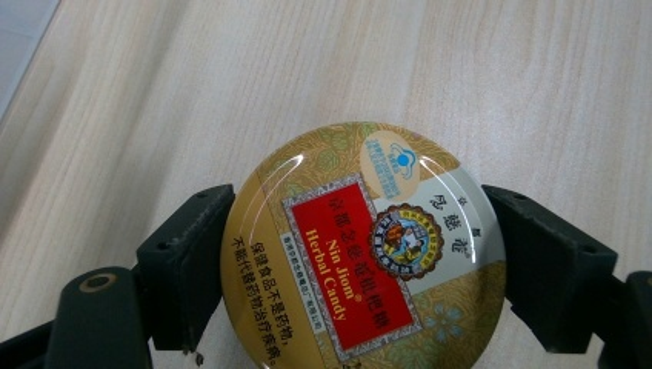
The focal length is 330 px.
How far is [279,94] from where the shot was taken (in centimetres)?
11.6

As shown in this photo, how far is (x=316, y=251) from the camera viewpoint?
0.269ft

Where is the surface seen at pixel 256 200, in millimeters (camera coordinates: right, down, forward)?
(-15, 3, 74)

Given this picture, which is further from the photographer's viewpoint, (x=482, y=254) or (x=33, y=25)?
(x=33, y=25)

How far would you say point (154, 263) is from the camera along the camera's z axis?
0.205 ft

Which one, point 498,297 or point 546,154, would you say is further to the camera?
point 546,154

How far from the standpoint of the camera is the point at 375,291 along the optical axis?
0.080 metres

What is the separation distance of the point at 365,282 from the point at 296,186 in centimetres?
2.9

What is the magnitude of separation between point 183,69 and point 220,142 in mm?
31

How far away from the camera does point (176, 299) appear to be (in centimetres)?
6.4

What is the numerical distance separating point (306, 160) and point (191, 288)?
0.036 m

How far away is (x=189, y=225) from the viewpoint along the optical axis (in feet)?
0.233

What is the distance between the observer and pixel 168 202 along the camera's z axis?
0.109 metres

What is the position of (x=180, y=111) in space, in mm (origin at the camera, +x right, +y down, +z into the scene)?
(-50, -25, 115)

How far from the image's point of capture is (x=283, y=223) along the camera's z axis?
0.072 meters

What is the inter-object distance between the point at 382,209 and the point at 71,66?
122mm

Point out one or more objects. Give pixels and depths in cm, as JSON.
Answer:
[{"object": "pale wooden table", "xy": [154, 93], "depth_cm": 11.6}, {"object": "round gold-and-red herbal candy tin", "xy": [363, 254], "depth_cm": 8.2}]
